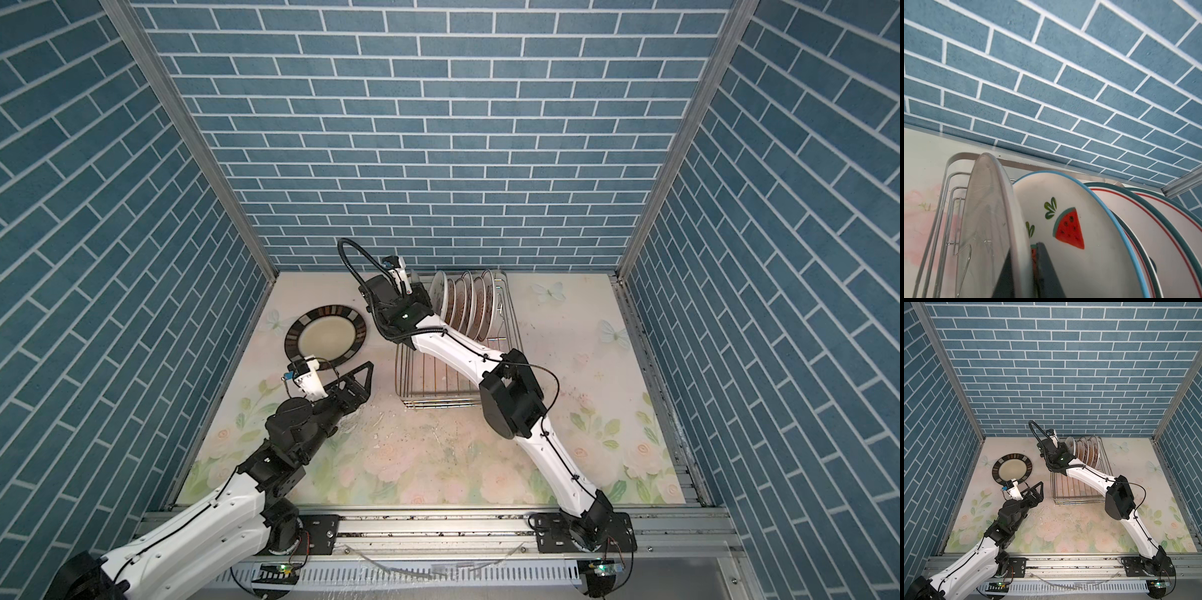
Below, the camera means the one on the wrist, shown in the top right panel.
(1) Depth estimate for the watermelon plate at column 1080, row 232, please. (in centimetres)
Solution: Depth: 14.0 centimetres.
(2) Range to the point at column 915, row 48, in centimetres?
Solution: Roughly 23.7 centimetres.
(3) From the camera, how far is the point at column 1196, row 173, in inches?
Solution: The depth is 24.8 inches.
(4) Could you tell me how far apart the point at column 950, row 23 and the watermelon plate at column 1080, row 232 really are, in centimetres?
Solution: Roughly 30.2 centimetres in a straight line.
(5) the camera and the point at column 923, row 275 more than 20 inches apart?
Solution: no
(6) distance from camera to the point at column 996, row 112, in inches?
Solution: Around 13.5 inches.
